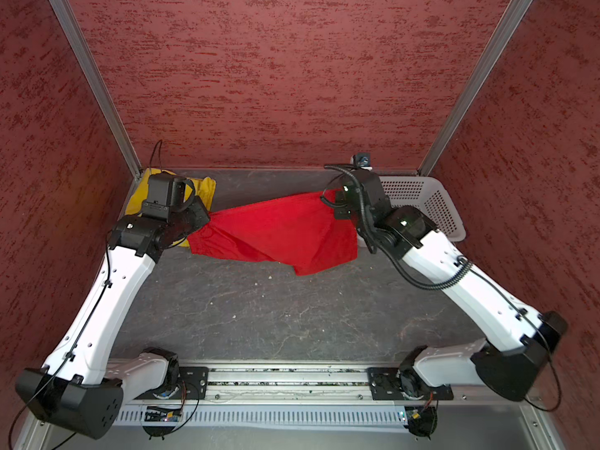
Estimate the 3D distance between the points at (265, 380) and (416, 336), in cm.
43.2
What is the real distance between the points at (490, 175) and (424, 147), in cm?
30.9
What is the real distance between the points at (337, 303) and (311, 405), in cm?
26.8
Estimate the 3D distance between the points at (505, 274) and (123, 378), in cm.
98.4
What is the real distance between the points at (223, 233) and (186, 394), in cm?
39.9
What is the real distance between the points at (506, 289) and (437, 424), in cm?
48.7
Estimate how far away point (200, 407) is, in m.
0.727
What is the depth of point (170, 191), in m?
0.538
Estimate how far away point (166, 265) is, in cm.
96.9
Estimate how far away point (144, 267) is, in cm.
46.6
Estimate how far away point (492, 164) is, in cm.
90.9
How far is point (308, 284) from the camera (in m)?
0.933
